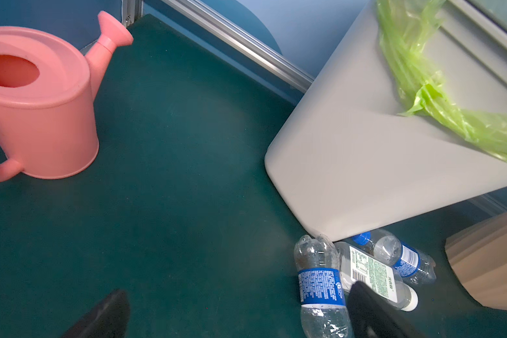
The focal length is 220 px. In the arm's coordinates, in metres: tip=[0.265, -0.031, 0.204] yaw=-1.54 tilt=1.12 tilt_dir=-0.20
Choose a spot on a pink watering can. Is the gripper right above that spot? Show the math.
Pink watering can: pixel (37, 61)
Going straight down, the gripper lands at: (158, 320)
Offset right in the picture ≈ -0.156 m
Offset up in the picture ≈ 0.176 m
Picture right, in the arm's axes = (cos(yaw), sin(yaw)) = (cos(-1.54), sin(-1.54)) = (0.031, -1.000)
Picture up, in the arm's axes = (-sin(yaw), cos(yaw)) = (1.000, 0.031)
Move = offset right × picture right + offset up × picture up = -0.156 × (0.031, -1.000) + 0.176 × (1.000, 0.031) = (0.171, 0.161) m
Goal = tip + move = (0.265, -0.031) + (0.171, 0.161) = (0.436, 0.130) m
Distance to move = √(0.171² + 0.161²) = 0.235 m
Lined up (within 0.02 m)? 0.235 ≥ 0.02, so no
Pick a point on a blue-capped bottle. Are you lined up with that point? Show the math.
Blue-capped bottle: pixel (326, 324)
Going straight down, the gripper lands at: (158, 320)
Offset right in the picture ≈ 0.196 m
Offset up in the picture ≈ -0.005 m
Picture right, in the arm's axes = (cos(yaw), sin(yaw)) = (cos(-1.54), sin(-1.54)) = (0.031, -1.000)
Picture up, in the arm's axes = (-sin(yaw), cos(yaw)) = (1.000, 0.031)
Move = offset right × picture right + offset up × picture up = 0.196 × (0.031, -1.000) + (-0.005) × (1.000, 0.031) = (0.001, -0.196) m
Goal = tip + move = (0.265, -0.031) + (0.001, -0.196) = (0.266, -0.227) m
Distance to move = √(0.001² + (-0.196)²) = 0.196 m
Lined up (within 0.02 m)? 0.196 ≥ 0.02, so no
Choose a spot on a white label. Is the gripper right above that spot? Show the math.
White label: pixel (369, 271)
Going straight down, the gripper lands at: (158, 320)
Offset right in the picture ≈ 0.307 m
Offset up in the picture ≈ 0.061 m
Picture right, in the arm's axes = (cos(yaw), sin(yaw)) = (cos(-1.54), sin(-1.54)) = (0.031, -1.000)
Picture up, in the arm's axes = (-sin(yaw), cos(yaw)) = (1.000, 0.031)
Move = offset right × picture right + offset up × picture up = 0.307 × (0.031, -1.000) + 0.061 × (1.000, 0.031) = (0.071, -0.305) m
Goal = tip + move = (0.265, -0.031) + (0.071, -0.305) = (0.336, -0.336) m
Distance to move = √(0.071² + (-0.305)²) = 0.313 m
Lined up (within 0.02 m)? 0.313 ≥ 0.02, so no
